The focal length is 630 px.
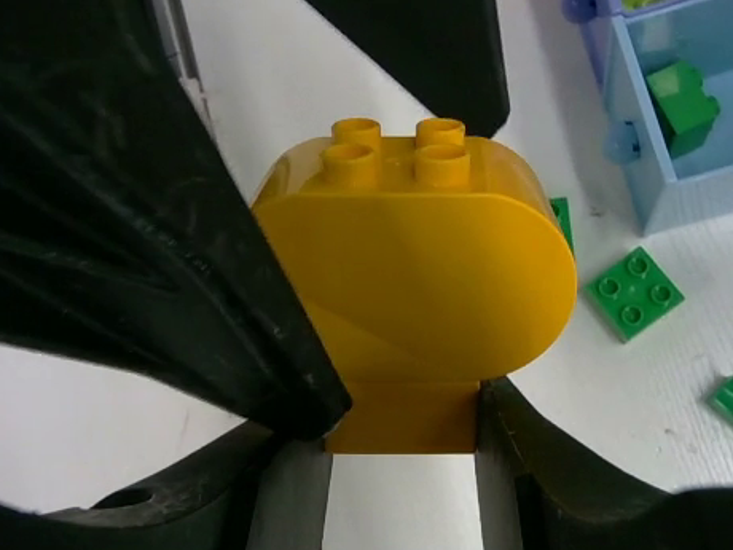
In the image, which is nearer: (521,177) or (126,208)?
(126,208)

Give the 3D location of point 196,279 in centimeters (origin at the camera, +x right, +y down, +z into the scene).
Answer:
(-1.9, 0.1, 7.5)

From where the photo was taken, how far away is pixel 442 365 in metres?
0.119

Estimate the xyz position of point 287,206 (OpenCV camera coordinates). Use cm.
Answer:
(-1.3, -1.1, 10.6)

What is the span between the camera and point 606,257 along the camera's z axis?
299 mm

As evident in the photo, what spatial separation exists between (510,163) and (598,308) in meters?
0.198

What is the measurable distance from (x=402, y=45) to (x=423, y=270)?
0.215 ft

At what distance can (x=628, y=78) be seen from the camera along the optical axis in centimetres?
24.2

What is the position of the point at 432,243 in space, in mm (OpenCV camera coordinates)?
(11, -5, 107)

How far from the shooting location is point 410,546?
29.6 cm

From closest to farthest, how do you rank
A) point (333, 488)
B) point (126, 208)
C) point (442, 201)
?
point (126, 208), point (442, 201), point (333, 488)

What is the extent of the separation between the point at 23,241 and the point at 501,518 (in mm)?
72

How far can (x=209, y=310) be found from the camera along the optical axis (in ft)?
0.261

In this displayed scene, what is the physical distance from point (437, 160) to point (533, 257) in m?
0.023

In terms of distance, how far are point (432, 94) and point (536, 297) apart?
66 mm

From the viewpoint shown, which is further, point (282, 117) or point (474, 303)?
point (282, 117)

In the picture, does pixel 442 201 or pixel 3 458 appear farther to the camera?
pixel 3 458

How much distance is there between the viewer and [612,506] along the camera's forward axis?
6.5cm

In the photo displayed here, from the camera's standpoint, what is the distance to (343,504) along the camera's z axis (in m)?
0.310

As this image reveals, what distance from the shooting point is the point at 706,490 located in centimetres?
3.2

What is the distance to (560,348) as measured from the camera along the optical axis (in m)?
0.296

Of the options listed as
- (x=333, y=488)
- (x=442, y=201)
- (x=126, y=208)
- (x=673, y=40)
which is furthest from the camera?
(x=333, y=488)

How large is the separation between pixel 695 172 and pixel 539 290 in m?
0.227
